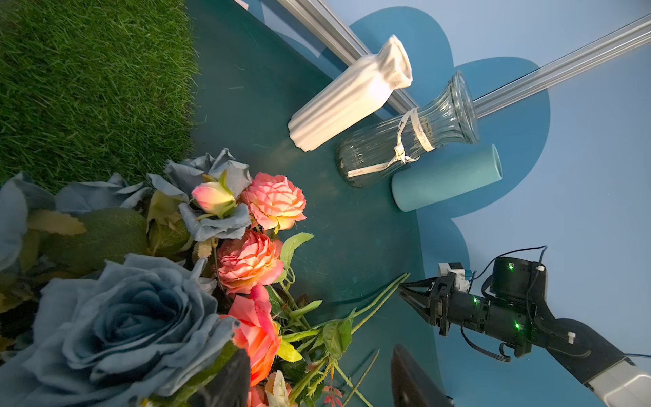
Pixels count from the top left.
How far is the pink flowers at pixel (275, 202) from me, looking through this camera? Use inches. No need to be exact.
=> 9 in
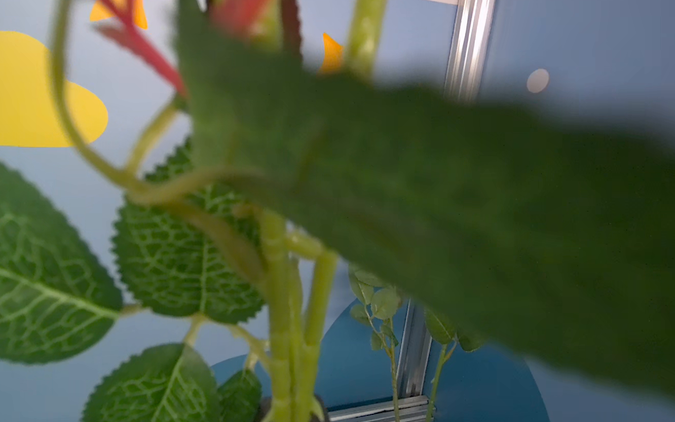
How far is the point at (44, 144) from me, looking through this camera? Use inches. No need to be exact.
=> 14 in
